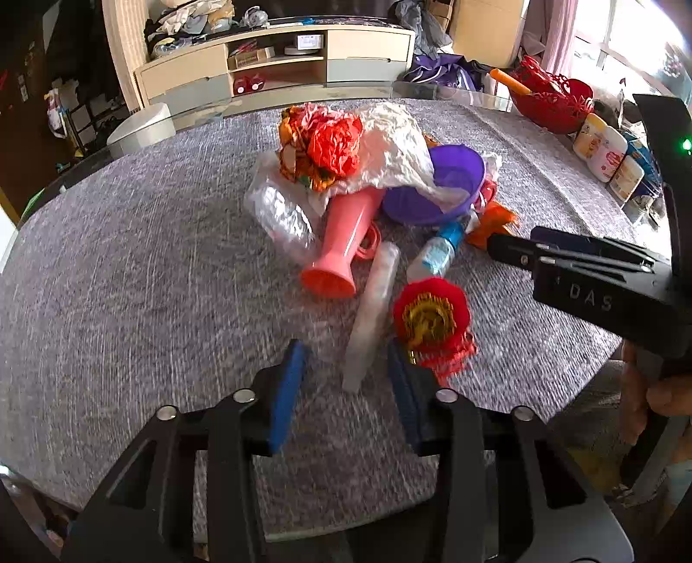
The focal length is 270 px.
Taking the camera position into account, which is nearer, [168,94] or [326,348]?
[326,348]

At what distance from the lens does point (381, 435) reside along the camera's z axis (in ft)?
0.348

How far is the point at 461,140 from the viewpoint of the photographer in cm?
26.5

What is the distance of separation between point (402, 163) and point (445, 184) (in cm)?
3.1

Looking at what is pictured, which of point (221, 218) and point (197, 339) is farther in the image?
point (221, 218)

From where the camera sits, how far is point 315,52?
3.353ft

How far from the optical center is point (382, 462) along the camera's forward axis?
9.9 cm

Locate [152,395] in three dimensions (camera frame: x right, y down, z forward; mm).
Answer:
(-105, 63, 106)

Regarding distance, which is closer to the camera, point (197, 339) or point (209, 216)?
point (197, 339)

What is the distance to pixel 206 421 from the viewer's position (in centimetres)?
6.8

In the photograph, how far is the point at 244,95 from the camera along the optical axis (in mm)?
1084

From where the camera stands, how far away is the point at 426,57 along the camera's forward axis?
1.131 metres

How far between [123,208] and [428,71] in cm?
162.6

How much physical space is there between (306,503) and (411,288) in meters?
0.112

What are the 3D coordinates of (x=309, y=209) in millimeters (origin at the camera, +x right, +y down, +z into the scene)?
(-21, -39, 146)

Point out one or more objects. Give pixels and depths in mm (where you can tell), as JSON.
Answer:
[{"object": "clear plastic bag", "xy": [277, 212]}, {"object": "red-and-gold ornament", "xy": [432, 316], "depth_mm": 112}, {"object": "pink vase", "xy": [341, 242], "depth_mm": 137}, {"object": "grey cloth table", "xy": [129, 260], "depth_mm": 152}, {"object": "TV cabinet", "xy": [277, 65]}, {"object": "clear tube", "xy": [372, 312]}]

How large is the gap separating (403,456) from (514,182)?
267 mm

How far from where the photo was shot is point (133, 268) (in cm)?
14.9
